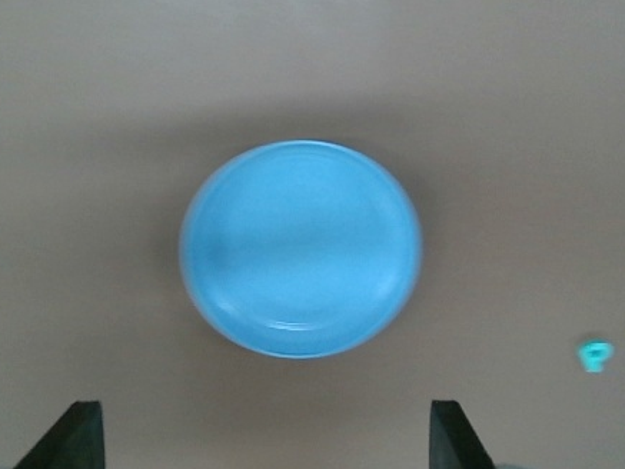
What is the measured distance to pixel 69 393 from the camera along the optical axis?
20.63 inches

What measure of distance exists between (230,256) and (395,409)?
231 mm

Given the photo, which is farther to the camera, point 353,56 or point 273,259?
point 273,259

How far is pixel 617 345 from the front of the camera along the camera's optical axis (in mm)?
558

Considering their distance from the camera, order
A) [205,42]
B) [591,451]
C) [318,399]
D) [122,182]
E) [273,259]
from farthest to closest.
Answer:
[591,451]
[318,399]
[273,259]
[122,182]
[205,42]

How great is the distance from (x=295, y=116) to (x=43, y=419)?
0.374m

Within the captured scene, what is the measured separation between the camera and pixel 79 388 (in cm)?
52.3

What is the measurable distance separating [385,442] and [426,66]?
370mm

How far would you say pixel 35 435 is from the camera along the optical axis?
537 mm

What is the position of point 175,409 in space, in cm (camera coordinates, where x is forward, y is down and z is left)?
(53.9, 16.8, 13.2)

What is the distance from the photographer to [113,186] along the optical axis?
46.1 cm

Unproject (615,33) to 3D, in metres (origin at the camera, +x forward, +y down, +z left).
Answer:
(0.452, -0.167, -0.252)

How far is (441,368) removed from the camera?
1.802 ft

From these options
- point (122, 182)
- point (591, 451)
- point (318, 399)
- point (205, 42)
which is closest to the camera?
point (205, 42)

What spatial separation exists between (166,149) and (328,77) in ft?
0.477

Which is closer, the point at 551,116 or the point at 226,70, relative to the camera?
the point at 226,70

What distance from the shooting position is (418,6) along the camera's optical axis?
432 millimetres

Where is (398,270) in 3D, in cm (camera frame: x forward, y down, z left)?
(49.1, 3.2, -7.5)

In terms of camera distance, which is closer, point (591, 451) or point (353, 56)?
point (353, 56)

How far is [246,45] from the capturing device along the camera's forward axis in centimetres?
43.1

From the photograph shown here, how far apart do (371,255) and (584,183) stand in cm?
20.1

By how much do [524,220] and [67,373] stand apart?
1.451 feet

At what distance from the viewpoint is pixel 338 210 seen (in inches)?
18.87
